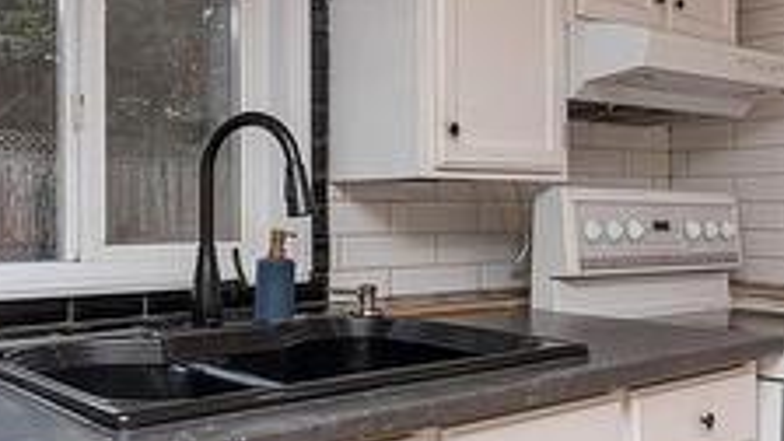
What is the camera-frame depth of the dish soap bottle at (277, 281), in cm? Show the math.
Edges: (276, 226), (274, 324)
True span parallel to the image plane ≈ 18.2 cm
Span in pixels = sqrt((276 - 274)^2 + (324 - 226)^2) = 98 px
Focal length ≈ 950 px
Distance from the camera = focal length * true span / span in pixels = 950 * 18.2 / 98 = 176.4 cm
